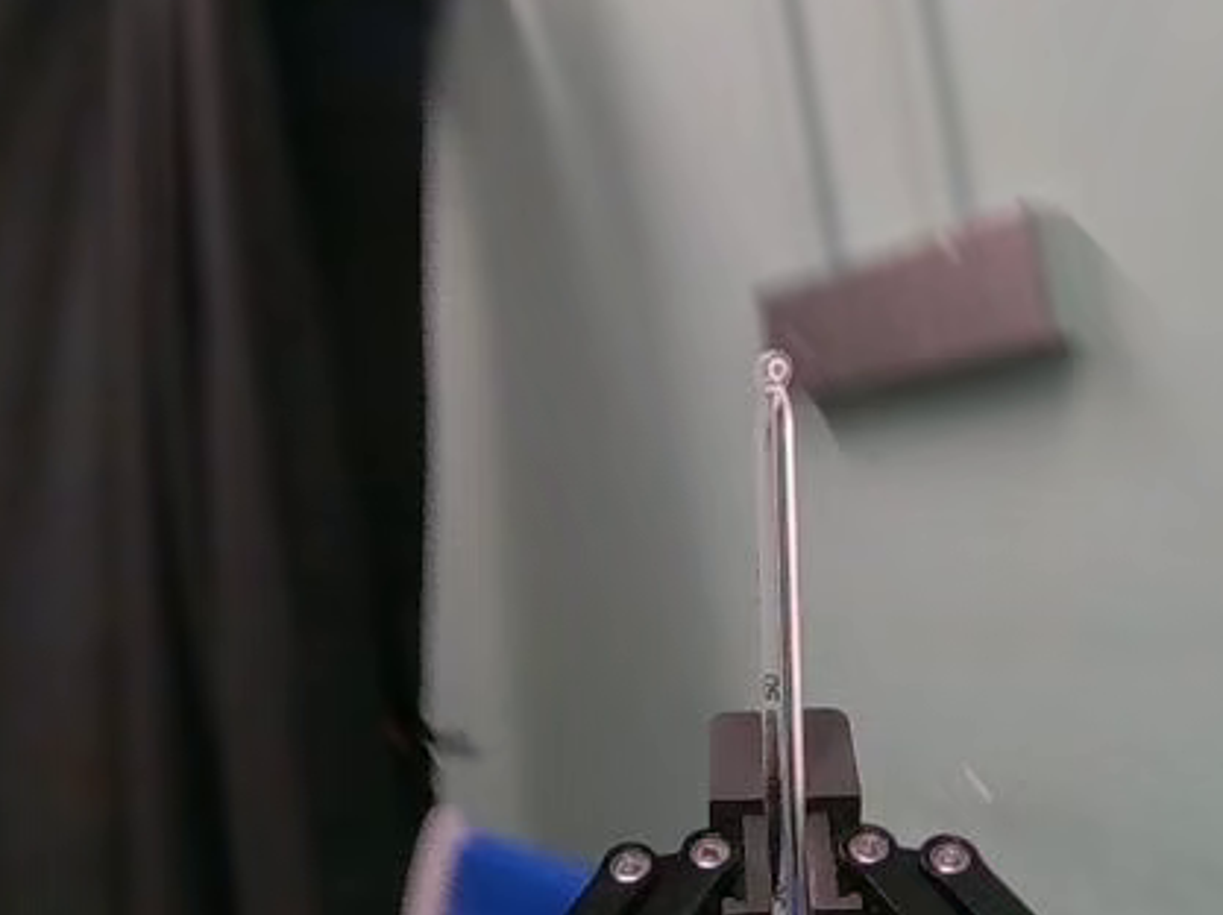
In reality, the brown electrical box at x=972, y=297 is 88mm wide.
